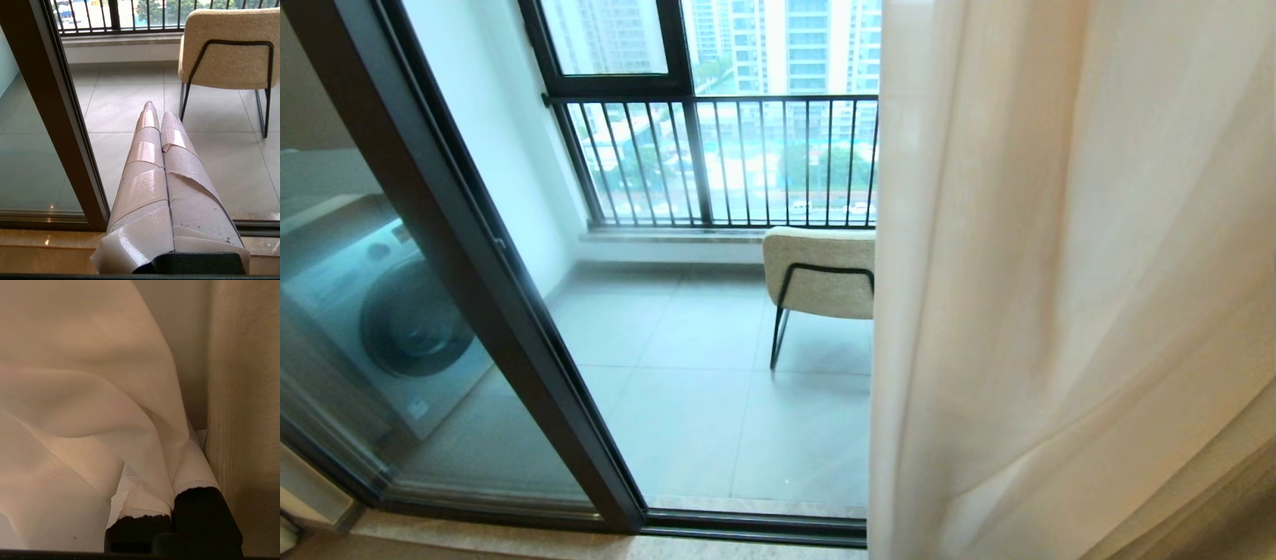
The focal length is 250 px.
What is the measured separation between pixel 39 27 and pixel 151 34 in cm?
182.6

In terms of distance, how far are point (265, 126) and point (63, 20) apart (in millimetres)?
1812

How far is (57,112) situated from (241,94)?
1.67m

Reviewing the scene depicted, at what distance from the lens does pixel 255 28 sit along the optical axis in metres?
1.15

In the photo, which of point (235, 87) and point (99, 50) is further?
point (99, 50)

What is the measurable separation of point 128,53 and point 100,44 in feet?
0.83

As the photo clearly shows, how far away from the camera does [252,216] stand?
1271 mm

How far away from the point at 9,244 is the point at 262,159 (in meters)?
1.46

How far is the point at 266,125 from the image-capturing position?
158.7 centimetres

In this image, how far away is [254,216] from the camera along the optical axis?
1275mm

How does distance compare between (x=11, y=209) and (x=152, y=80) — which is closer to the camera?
(x=11, y=209)

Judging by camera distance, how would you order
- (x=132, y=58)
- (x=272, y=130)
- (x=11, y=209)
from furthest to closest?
(x=132, y=58) → (x=272, y=130) → (x=11, y=209)

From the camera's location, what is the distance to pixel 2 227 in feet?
4.05

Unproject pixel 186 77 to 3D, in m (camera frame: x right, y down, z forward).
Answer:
(0.273, -0.359, 1.483)

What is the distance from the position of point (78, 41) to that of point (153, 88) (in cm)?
77.0

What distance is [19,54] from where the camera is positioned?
1.849 ft

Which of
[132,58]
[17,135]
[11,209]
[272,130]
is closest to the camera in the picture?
[17,135]

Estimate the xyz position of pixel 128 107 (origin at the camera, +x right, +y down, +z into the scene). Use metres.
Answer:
(-0.083, -0.245, 1.943)

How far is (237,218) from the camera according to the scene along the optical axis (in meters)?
1.28

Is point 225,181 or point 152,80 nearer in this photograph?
point 225,181

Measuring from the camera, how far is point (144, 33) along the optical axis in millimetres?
2216

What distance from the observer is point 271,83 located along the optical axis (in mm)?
1396

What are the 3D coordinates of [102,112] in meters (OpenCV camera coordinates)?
(-0.283, -0.204, 1.916)
